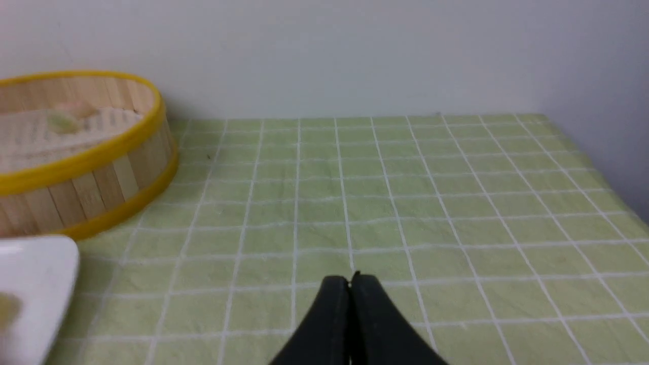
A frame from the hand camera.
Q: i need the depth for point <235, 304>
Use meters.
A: 0.343 meters
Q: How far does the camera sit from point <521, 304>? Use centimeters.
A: 33.6 centimeters
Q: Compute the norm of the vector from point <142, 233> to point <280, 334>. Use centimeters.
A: 18.2 centimeters
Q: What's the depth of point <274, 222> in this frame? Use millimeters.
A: 430 millimeters
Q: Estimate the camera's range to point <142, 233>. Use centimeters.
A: 42.1 centimeters
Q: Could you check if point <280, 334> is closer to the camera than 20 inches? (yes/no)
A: Yes
